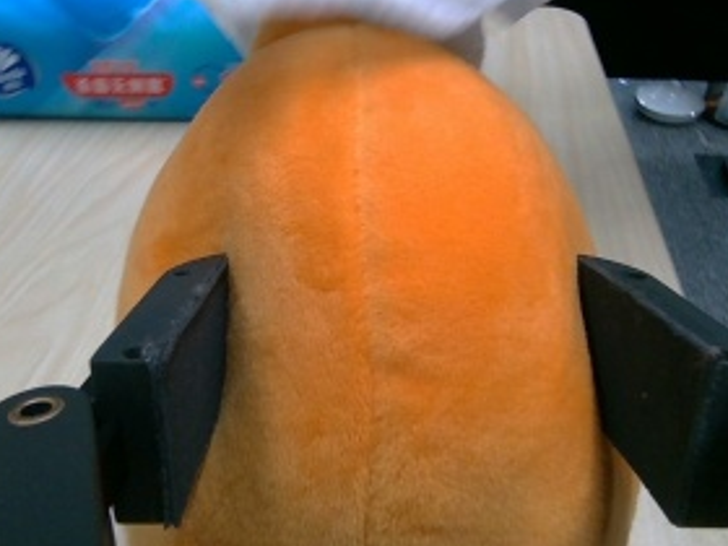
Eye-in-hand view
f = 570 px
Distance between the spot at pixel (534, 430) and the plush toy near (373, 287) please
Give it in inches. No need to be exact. 1 inch
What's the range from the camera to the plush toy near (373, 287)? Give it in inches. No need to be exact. 3 inches
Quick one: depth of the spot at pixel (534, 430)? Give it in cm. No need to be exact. 8 centimeters
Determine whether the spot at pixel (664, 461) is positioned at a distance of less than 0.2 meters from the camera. yes
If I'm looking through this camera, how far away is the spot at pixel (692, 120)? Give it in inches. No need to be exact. 59 inches
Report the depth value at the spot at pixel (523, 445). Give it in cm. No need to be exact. 8 centimeters
